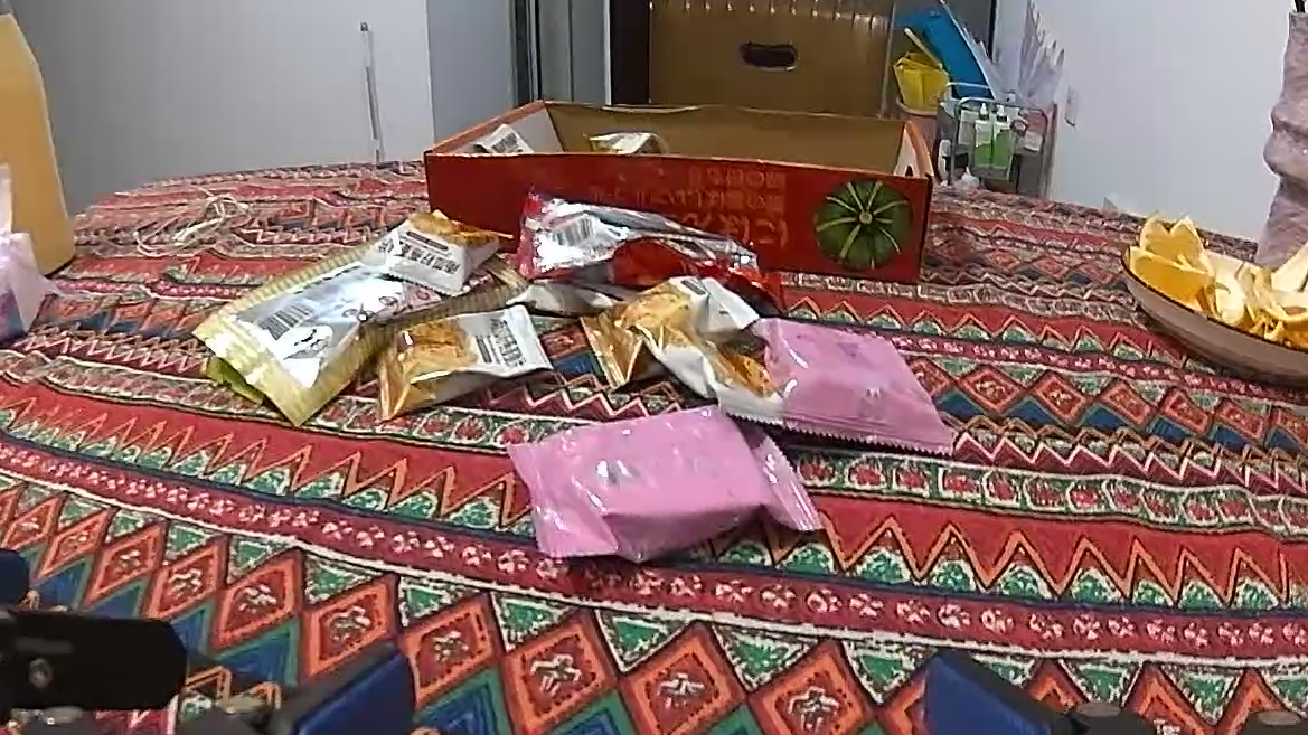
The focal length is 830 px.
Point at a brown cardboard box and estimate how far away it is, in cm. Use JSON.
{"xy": [822, 192], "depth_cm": 46.2}
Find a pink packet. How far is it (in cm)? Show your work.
Location: (642, 491)
Opposite edges: (533, 507), (787, 463)
Apparent span = √((787 − 533)² + (507 − 463)²) = 258 px
Physical span ≈ 9.0 cm
Depth = focal length × physical span ÷ apparent span = 830 × 9.0 ÷ 258 = 29.0 cm
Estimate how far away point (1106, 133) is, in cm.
141.7
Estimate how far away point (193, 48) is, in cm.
263.6
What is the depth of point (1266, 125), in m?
0.782
